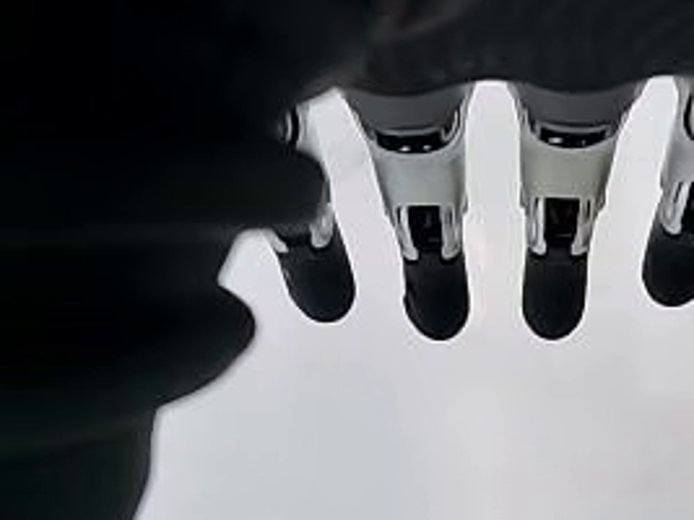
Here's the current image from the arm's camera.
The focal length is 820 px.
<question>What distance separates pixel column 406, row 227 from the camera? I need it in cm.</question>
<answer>about 17.4 cm</answer>
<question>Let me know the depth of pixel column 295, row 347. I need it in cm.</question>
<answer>about 58.0 cm</answer>
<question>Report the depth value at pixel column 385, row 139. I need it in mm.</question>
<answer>about 142 mm</answer>
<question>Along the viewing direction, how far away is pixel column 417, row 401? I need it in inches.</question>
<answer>about 21.3 in</answer>
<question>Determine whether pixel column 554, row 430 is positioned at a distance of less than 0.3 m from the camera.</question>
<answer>no</answer>
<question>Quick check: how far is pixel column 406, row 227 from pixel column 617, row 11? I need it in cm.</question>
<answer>about 9.3 cm</answer>
